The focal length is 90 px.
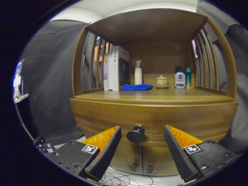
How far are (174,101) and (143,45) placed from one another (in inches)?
20.05

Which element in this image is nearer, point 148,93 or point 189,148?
point 189,148

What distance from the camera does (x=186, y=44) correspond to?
36.3cm

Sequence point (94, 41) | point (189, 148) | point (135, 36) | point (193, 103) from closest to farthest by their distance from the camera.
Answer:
point (189, 148) < point (193, 103) < point (94, 41) < point (135, 36)

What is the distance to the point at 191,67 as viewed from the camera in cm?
38.1

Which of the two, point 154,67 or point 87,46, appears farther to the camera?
point 87,46

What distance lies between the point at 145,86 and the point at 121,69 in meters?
0.167

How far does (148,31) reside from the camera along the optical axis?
35.1 cm

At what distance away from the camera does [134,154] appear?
0.754 feet

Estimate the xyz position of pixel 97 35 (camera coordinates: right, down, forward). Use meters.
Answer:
(-0.184, -0.376, 0.383)

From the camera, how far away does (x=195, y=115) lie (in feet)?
0.449

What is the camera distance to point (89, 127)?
0.278 meters

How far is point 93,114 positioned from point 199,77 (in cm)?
53.5

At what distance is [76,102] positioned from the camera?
28.0cm

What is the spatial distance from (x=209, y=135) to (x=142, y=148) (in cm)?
20.6

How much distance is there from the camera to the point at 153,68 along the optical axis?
1.607 ft

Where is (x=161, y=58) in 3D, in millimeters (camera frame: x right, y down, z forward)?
(219, -245, 458)

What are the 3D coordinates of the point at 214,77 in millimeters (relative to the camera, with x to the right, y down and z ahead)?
(346, -76, 195)

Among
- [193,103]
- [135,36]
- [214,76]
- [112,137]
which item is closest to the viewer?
[112,137]

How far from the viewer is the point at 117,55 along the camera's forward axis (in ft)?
1.334

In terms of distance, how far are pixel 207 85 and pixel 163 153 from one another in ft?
1.200

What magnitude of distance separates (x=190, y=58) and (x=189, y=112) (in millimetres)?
450
